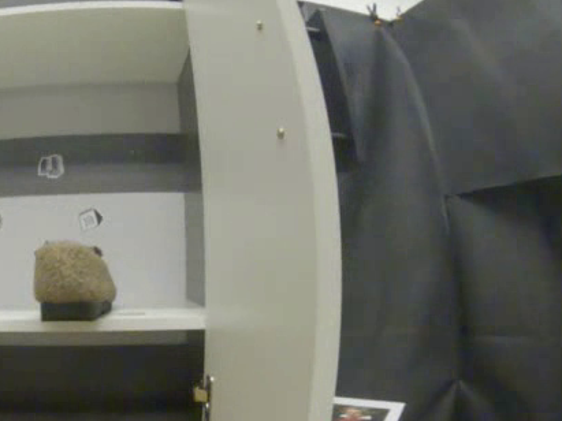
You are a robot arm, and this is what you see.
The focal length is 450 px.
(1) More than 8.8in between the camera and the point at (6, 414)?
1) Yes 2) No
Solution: 1)
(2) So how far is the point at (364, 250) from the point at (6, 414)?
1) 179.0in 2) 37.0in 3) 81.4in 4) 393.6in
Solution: 2)
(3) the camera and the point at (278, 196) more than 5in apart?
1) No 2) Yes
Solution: 2)
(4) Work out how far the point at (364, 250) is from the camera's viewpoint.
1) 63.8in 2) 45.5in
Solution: 2)
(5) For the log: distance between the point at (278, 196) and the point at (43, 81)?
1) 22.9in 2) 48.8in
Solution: 1)
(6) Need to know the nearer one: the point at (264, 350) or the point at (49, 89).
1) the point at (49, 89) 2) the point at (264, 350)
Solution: 2)
